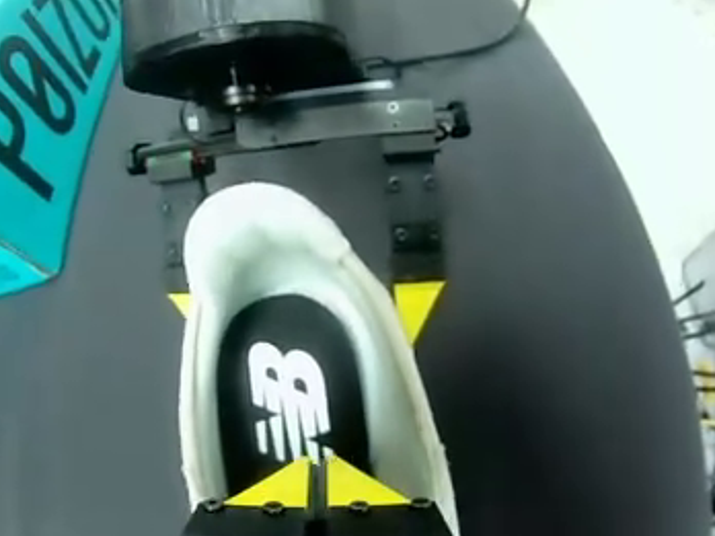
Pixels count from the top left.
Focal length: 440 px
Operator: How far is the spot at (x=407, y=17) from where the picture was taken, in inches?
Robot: approx. 13.1 in
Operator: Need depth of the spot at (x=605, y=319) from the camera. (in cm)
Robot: approx. 20.7 cm
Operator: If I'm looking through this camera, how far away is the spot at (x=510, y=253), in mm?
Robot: approx. 229 mm
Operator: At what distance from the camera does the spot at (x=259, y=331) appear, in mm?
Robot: approx. 152 mm
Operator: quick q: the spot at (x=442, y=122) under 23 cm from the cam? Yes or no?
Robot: yes
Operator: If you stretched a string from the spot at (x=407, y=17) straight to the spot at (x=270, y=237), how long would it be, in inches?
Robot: approx. 11.8 in
